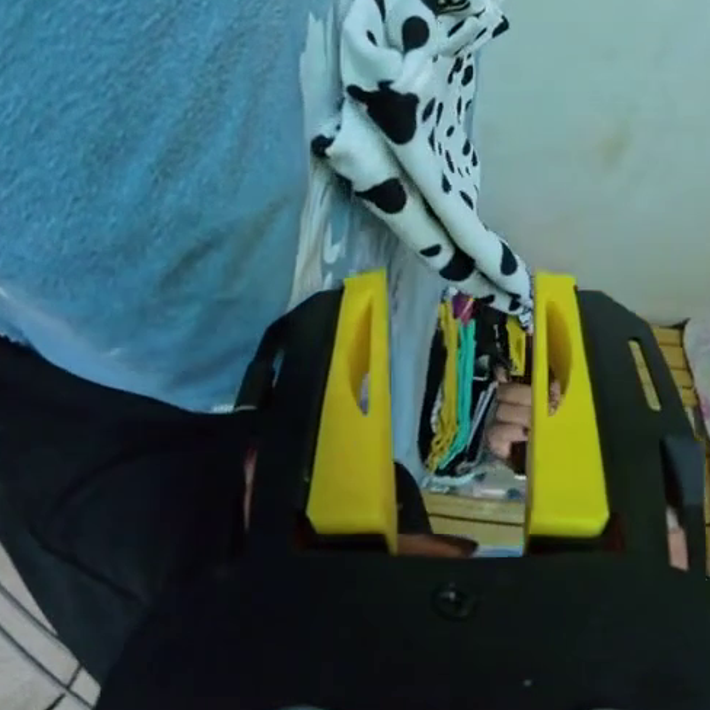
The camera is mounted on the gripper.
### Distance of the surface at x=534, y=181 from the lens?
Approximately 55.7 in.

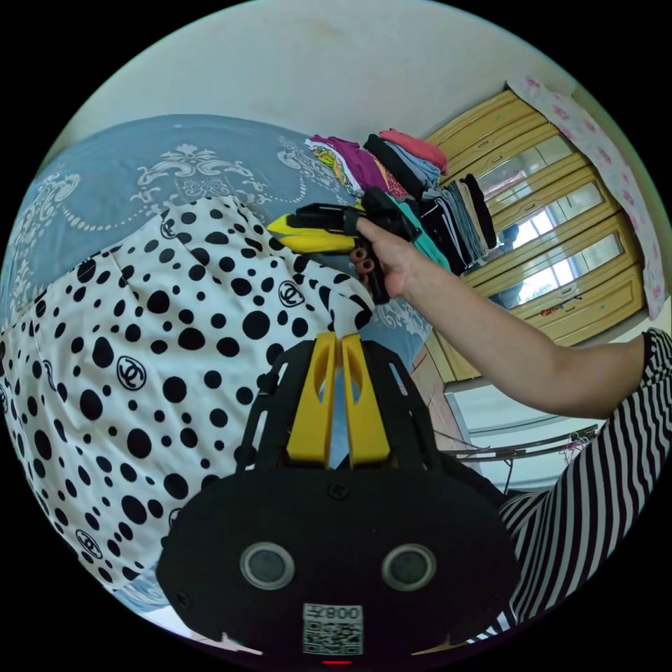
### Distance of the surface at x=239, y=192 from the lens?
Approximately 12.4 in.

